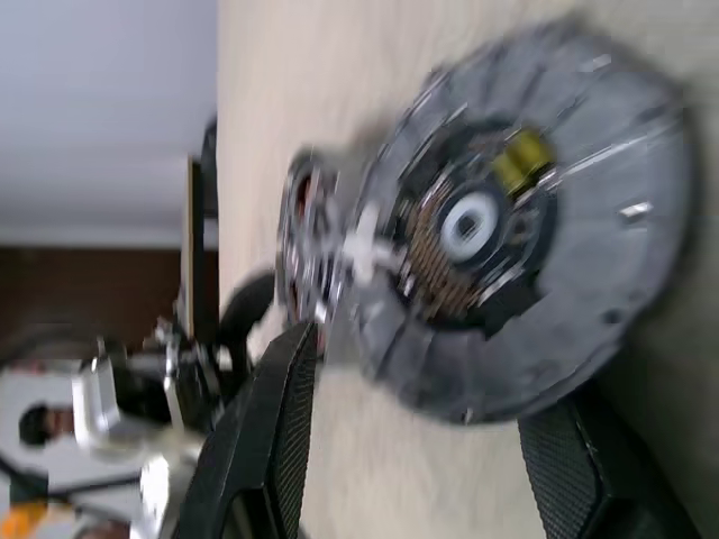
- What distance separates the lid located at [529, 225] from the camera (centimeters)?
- about 8.3 cm
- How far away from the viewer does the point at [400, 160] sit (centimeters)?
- about 10.7 cm
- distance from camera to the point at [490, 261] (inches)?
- about 3.2 in
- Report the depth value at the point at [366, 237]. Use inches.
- about 4.5 in
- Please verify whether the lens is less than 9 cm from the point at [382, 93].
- no
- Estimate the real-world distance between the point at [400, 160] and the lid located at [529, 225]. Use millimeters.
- about 37 mm
